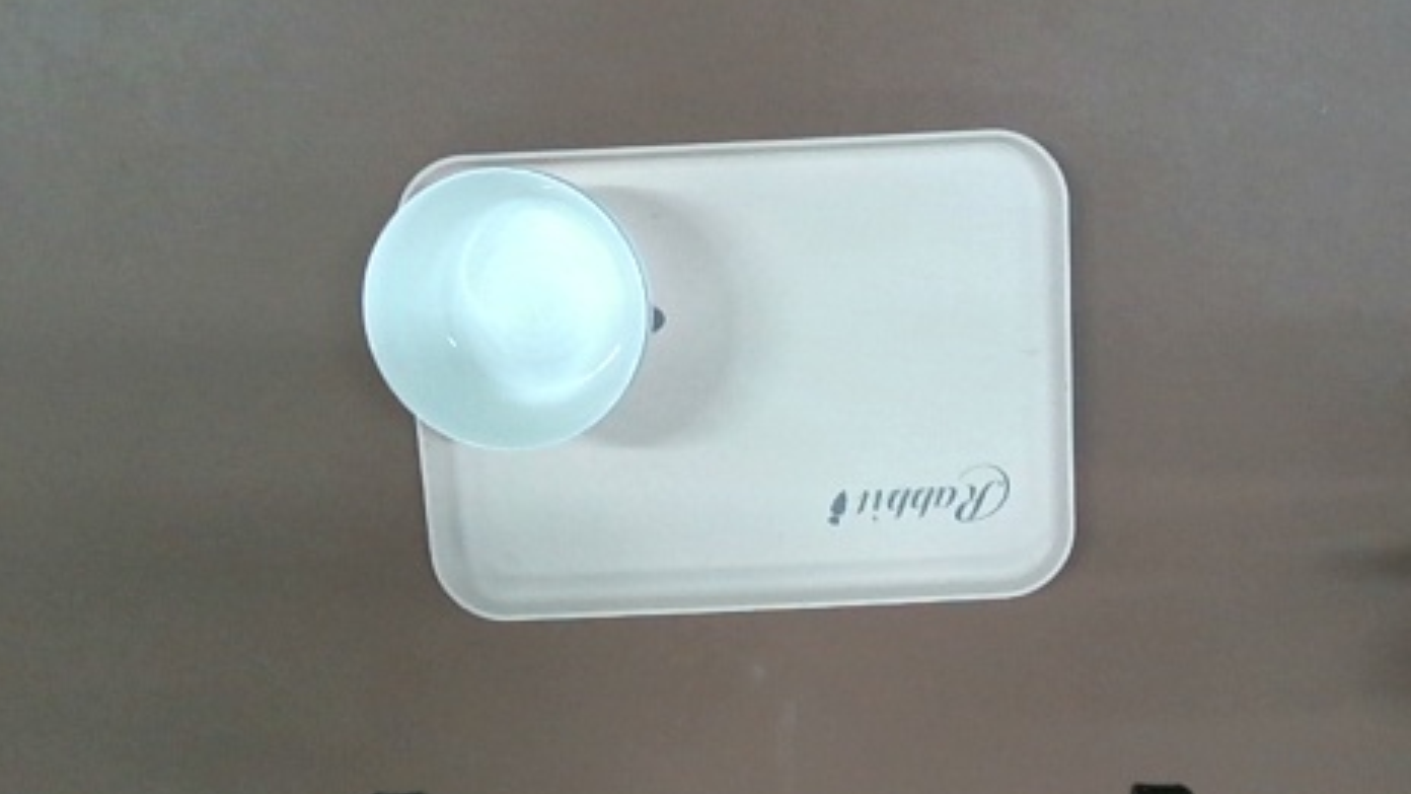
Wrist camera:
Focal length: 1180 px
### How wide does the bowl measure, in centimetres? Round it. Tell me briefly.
It's about 12 centimetres across.

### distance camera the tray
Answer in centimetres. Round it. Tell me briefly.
Somewhere near 56 centimetres.

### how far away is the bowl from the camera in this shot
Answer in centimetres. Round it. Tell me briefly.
It's roughly 54 centimetres from the lens.

